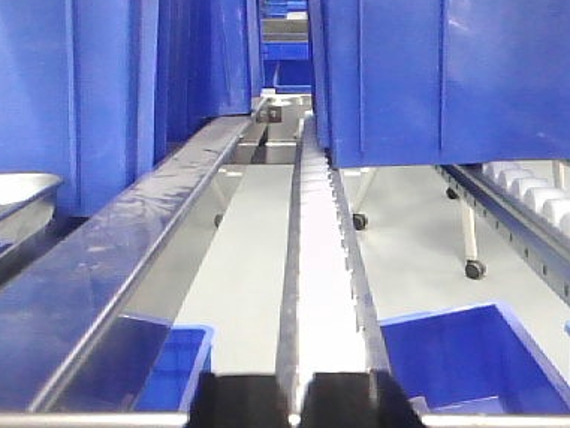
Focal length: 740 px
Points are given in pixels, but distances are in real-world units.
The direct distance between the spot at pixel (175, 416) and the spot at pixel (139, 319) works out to 12.7 cm.
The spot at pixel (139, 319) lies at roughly 27.0 cm from the camera.
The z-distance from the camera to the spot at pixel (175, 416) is 14.6 cm.
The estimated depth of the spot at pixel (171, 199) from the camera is 37.6 cm.
